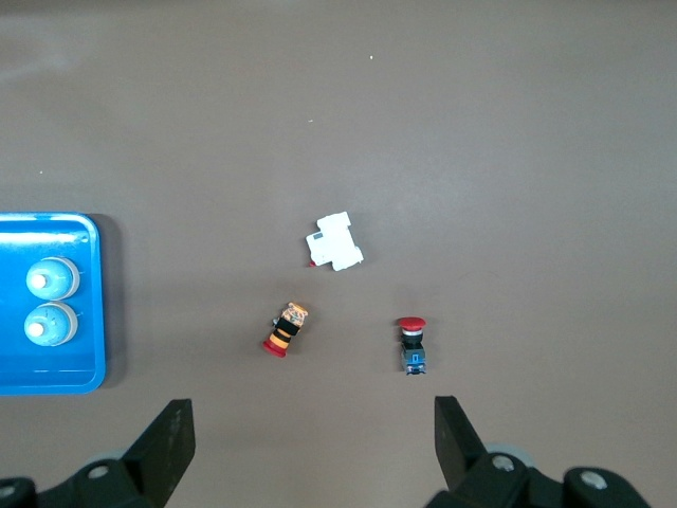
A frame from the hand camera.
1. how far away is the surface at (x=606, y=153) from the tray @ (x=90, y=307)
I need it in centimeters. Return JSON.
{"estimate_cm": 80.6}
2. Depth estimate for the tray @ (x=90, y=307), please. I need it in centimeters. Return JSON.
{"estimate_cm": 61.0}
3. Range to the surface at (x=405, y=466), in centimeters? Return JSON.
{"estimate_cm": 63.6}
